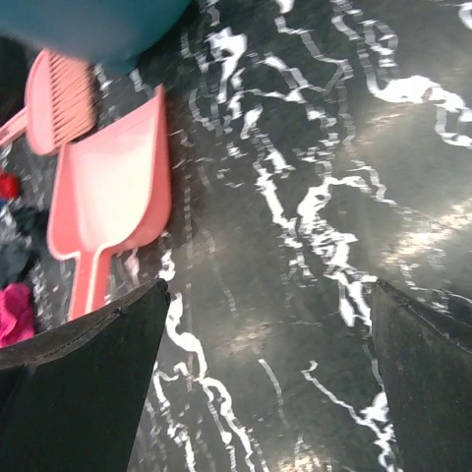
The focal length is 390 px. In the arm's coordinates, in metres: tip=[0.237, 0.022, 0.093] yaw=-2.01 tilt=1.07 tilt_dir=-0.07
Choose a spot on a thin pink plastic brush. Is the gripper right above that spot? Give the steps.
Thin pink plastic brush: pixel (58, 113)
Spot straight below the gripper: (349, 286)
Error right in the picture ≈ -0.303 m
Error up in the picture ≈ 0.170 m
Picture right, in the arm's axes = (cos(yaw), sin(yaw)) = (cos(-2.01), sin(-2.01)) = (-0.425, -0.905)
Picture up, in the arm's axes = (-sin(yaw), cos(yaw)) = (0.905, -0.425)
Move = error right × picture right + error up × picture up = -0.303 × (-0.425, -0.905) + 0.170 × (0.905, -0.425) = (0.283, 0.202) m
Target = tip + move = (0.237, 0.022) + (0.283, 0.202) = (0.520, 0.224) m
Distance to move = √(0.283² + 0.202²) = 0.348 m
Lined up (within 0.02 m)? 0.348 ≥ 0.02, so no
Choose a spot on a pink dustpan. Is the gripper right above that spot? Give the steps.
Pink dustpan: pixel (110, 206)
Spot straight below the gripper: (349, 286)
Error right in the picture ≈ -0.221 m
Error up in the picture ≈ 0.068 m
Picture right, in the arm's axes = (cos(yaw), sin(yaw)) = (cos(-2.01), sin(-2.01)) = (-0.425, -0.905)
Picture up, in the arm's axes = (-sin(yaw), cos(yaw)) = (0.905, -0.425)
Move = error right × picture right + error up × picture up = -0.221 × (-0.425, -0.905) + 0.068 × (0.905, -0.425) = (0.155, 0.171) m
Target = tip + move = (0.237, 0.022) + (0.155, 0.171) = (0.392, 0.193) m
Distance to move = √(0.155² + 0.171²) = 0.231 m
Lined up (within 0.02 m)? 0.231 ≥ 0.02, so no
